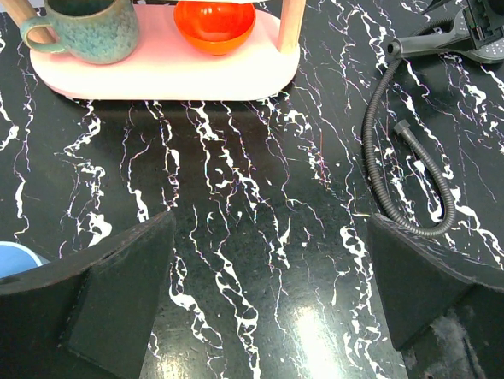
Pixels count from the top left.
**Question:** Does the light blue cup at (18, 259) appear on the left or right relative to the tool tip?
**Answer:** left

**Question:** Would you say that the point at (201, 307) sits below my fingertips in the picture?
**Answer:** yes

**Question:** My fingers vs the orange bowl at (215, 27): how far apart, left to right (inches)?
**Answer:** left by 3.4in

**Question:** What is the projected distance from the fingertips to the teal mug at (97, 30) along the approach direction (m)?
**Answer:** 0.325m

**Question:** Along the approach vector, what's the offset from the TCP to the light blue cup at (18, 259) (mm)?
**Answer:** 49mm

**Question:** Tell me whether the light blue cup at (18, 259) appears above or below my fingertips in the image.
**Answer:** below

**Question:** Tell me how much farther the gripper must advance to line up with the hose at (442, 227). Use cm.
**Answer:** 15.1cm

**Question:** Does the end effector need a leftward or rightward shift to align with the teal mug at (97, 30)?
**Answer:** left

